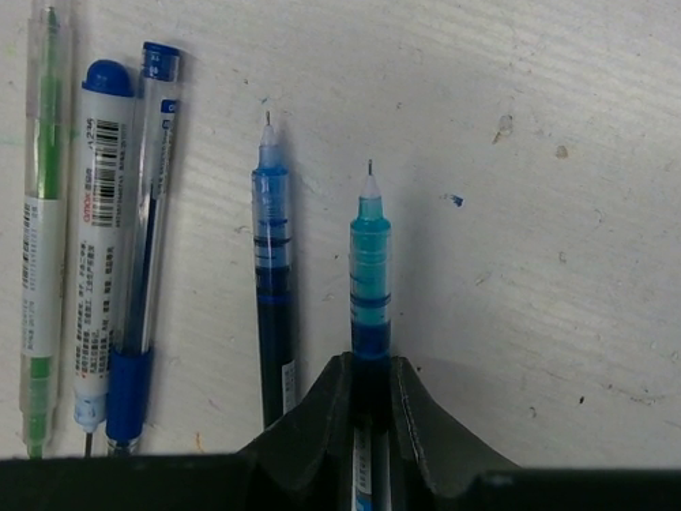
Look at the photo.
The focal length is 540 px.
What depth does the camera see the spot at pixel 301,417 at?
100 mm
Depth estimate for the spot at pixel 572,271, please.
133 mm
The spot at pixel 29,312 nearer to the lens than the spot at pixel 583,109?
no
What is the distance between the camera and the spot at pixel 677,429?
139 mm
Say the depth of the spot at pixel 395,210.
137 mm
